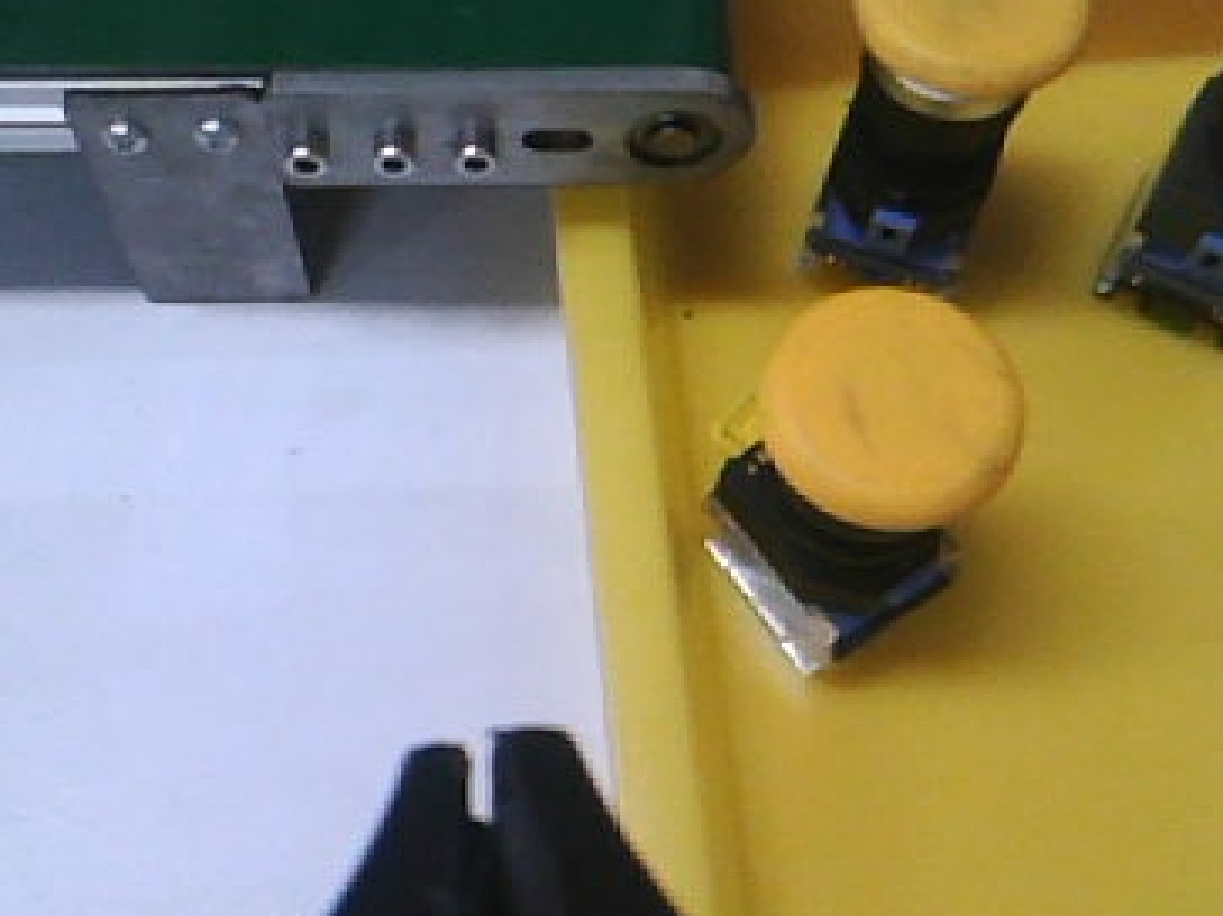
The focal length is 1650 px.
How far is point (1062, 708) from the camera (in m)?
0.294
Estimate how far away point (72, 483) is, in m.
0.320
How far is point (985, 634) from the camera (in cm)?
30.0
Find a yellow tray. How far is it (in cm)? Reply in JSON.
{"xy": [1147, 873], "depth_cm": 28.2}
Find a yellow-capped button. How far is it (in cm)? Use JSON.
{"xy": [894, 402], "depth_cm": 23.7}
